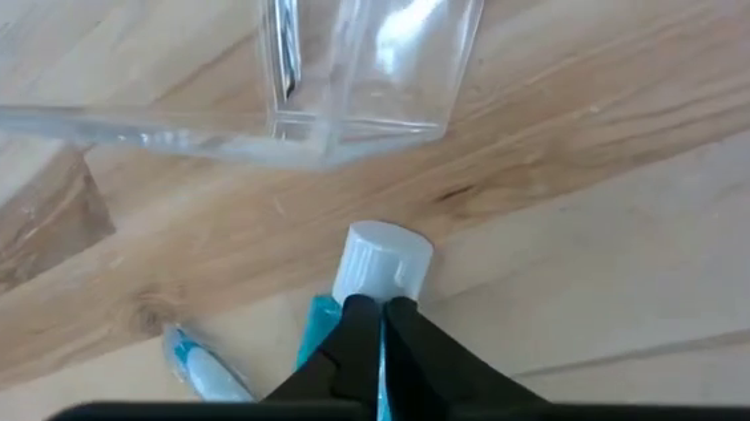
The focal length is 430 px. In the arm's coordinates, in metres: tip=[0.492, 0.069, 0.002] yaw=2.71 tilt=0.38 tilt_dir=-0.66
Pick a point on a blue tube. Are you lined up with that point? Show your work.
Blue tube: at (319, 323)
Where the gripper would land: (391, 298)
Offset right in the image: about -0.019 m
Offset up in the image: about -0.010 m
Image right, in the arm's axes = (cos(yaw), sin(yaw)) = (cos(2.71), sin(2.71)) = (-0.908, 0.418)
Image up, in the arm's axes = (-sin(yaw), cos(yaw)) = (-0.418, -0.908)
Move = offset right * image right + offset up * image up = -0.019 * (-0.908, 0.418) + (-0.010) * (-0.418, -0.908) = (0.021, 0.001) m
New position = tip + move = (0.492, 0.069) + (0.021, 0.001) = (0.513, 0.070) m
Length of the move = sqrt(0.021^2 + 0.001^2) = 0.021 m
Lined up (within 0.02 m)? 0.021 >= 0.02, so no
